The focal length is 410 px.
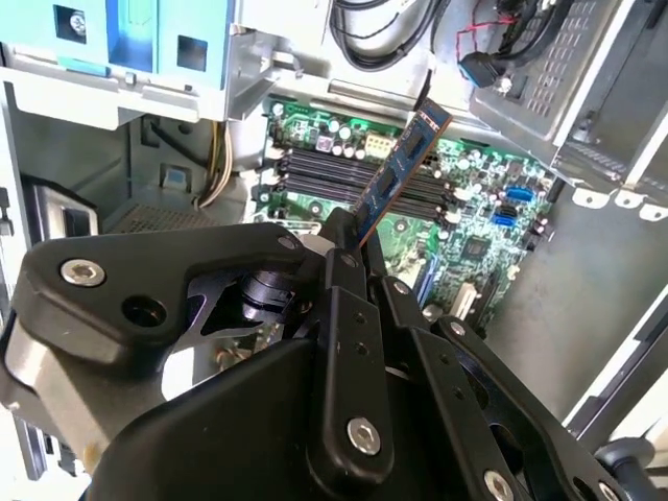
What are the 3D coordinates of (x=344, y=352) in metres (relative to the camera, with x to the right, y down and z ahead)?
(0.002, 0.020, 0.079)

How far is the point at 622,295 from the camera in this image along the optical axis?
262mm

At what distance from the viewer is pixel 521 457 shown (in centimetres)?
9.0

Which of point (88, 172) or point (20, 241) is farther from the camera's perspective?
point (88, 172)

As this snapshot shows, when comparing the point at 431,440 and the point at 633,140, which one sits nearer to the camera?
the point at 431,440

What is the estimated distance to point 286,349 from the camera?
8.2 centimetres

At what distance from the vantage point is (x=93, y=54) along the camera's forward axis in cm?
15.2

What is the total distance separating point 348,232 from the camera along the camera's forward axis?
14.5 centimetres

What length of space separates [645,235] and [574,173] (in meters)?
0.094

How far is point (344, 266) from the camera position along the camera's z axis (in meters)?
0.121

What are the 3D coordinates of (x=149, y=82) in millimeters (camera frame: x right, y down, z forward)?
(-74, -67, 166)

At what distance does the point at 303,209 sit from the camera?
35.0cm

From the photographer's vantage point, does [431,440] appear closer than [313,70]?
Yes

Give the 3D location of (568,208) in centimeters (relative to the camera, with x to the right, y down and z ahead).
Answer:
(18.9, -3.3, 32.9)

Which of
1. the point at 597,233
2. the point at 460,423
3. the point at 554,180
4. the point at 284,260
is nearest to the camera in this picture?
the point at 460,423

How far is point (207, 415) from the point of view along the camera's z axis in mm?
61

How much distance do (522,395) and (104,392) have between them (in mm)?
90

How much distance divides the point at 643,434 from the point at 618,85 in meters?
0.446

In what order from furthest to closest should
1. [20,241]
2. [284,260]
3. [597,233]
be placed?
[597,233]
[20,241]
[284,260]

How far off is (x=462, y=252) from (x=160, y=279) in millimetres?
327

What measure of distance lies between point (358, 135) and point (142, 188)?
0.609 ft

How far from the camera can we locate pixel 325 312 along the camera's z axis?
0.095 m

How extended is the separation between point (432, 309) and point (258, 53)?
273 mm
